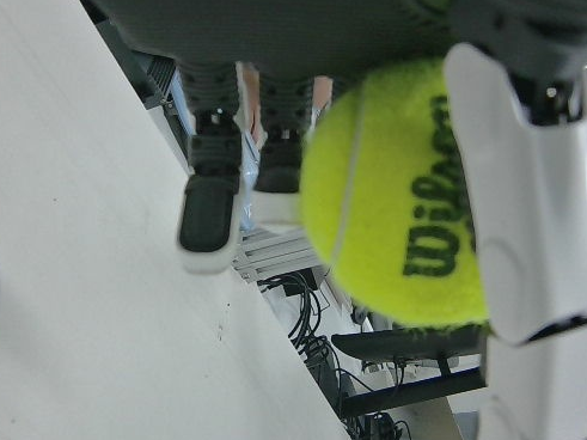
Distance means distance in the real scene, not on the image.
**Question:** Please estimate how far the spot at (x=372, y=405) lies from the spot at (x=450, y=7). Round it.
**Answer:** 127 centimetres

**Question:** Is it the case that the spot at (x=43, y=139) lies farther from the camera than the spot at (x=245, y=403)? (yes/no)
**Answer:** No

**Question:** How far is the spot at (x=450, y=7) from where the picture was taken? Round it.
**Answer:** 8 centimetres

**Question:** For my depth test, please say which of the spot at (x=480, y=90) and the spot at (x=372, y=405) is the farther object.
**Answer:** The spot at (x=372, y=405)

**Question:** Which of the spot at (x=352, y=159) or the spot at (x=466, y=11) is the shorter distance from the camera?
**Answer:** The spot at (x=466, y=11)

